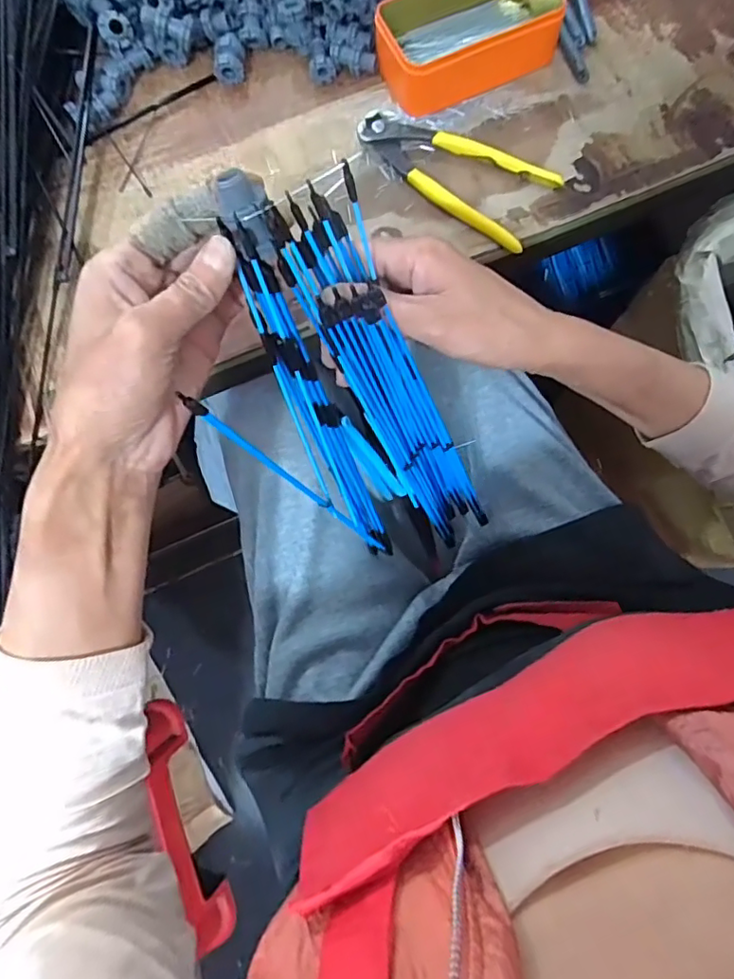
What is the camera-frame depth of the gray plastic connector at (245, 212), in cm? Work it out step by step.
Edges: (248, 172), (262, 259)
Actual span across the view ~ 4.2 cm
Apparent span = sqrt((262 - 248)**2 + (259 - 172)**2) = 88 px
Focal length ~ 560 px
Depth = focal length * actual span / apparent span = 560 * 4.2 / 88 = 26.7 cm
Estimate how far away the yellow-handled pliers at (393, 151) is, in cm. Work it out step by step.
Edges: (359, 139), (519, 240)
Actual span across the view ~ 15.0 cm
Apparent span = sqrt((519 - 359)**2 + (240 - 139)**2) = 189 px
Depth = focal length * actual span / apparent span = 560 * 15.0 / 189 = 44.4 cm
